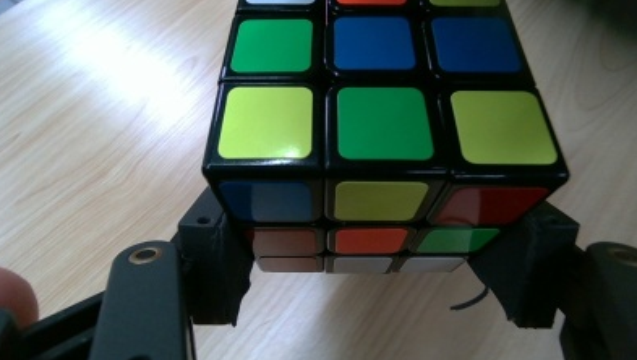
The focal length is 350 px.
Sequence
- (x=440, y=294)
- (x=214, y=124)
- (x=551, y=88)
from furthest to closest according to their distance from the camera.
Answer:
(x=551, y=88), (x=440, y=294), (x=214, y=124)

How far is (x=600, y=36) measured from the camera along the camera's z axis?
0.19 meters

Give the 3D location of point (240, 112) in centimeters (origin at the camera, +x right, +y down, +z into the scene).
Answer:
(-1.4, -1.2, 6.3)

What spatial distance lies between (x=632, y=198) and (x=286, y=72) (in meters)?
0.16

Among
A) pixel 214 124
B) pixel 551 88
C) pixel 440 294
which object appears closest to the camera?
pixel 214 124

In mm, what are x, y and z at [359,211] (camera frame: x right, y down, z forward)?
(8, 6, 69)

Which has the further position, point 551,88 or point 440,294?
point 551,88

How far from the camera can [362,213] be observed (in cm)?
7.0

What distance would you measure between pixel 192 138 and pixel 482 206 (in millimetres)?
179

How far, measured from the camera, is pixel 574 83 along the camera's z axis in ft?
0.58

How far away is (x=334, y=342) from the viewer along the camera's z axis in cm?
13.7

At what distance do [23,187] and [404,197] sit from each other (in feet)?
0.81

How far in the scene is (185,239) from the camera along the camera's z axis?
72 millimetres

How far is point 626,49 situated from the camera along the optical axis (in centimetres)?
18.1

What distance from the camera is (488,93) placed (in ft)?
0.21

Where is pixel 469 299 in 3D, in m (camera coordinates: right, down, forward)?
(0.059, 0.046, 0.135)

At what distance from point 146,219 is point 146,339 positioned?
0.15m

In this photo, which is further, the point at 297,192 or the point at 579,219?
the point at 579,219

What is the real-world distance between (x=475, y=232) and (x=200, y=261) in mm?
60

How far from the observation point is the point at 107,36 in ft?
0.94

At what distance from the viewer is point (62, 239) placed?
189 mm

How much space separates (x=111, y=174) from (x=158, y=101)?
0.06 metres

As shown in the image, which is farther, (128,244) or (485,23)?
(128,244)
